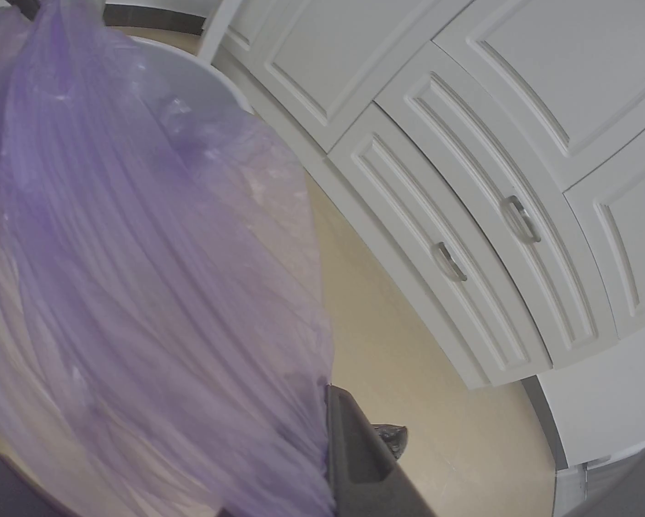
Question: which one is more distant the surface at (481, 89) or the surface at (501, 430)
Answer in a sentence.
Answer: Out of the surface at (481, 89) and the surface at (501, 430), the one further from the camera is the surface at (501, 430).

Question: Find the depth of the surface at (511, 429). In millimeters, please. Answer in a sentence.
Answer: From the viewpoint of this photo, the surface at (511, 429) is 668 mm away.

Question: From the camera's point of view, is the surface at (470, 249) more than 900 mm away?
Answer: No.

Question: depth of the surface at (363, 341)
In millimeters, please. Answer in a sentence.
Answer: From the lens, the surface at (363, 341) is about 457 mm away.

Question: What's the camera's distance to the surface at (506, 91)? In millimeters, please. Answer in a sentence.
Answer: The distance between the lens and the surface at (506, 91) is 324 mm.

